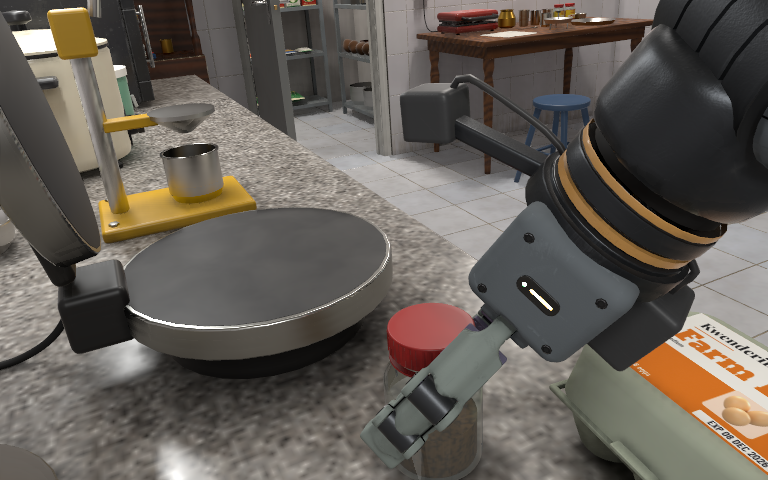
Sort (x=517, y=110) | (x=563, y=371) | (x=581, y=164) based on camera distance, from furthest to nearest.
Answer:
(x=563, y=371), (x=517, y=110), (x=581, y=164)

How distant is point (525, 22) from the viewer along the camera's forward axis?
362.2cm

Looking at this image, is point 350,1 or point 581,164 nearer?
point 581,164

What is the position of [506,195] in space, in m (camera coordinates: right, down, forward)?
(0.645, -0.234, 3.097)

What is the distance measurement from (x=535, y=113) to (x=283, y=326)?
2.935 metres

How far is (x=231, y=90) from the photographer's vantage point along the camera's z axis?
10.849ft

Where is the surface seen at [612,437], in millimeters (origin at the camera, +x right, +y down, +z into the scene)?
(118, 102, 304)

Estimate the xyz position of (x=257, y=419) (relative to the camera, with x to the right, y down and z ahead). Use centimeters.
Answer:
(-8.4, 11.9, 38.9)

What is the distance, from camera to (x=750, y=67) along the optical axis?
0.157 metres

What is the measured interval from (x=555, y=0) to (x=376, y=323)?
412.8 centimetres

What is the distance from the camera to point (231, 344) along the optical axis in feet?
1.266

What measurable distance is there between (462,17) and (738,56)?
3.439 meters

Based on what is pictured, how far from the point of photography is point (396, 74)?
12.193 feet

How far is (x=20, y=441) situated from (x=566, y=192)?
14.92 inches

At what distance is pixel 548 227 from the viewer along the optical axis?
0.211 meters

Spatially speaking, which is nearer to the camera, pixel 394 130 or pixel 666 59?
pixel 666 59

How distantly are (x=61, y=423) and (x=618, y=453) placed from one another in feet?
1.153

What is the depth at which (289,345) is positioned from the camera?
0.395 m

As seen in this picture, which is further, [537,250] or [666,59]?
[537,250]

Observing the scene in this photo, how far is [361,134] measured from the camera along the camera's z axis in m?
4.478

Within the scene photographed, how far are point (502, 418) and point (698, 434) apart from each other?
0.135m

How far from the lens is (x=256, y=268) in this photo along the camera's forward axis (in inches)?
18.04

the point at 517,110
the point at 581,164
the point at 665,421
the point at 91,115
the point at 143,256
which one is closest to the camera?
the point at 581,164
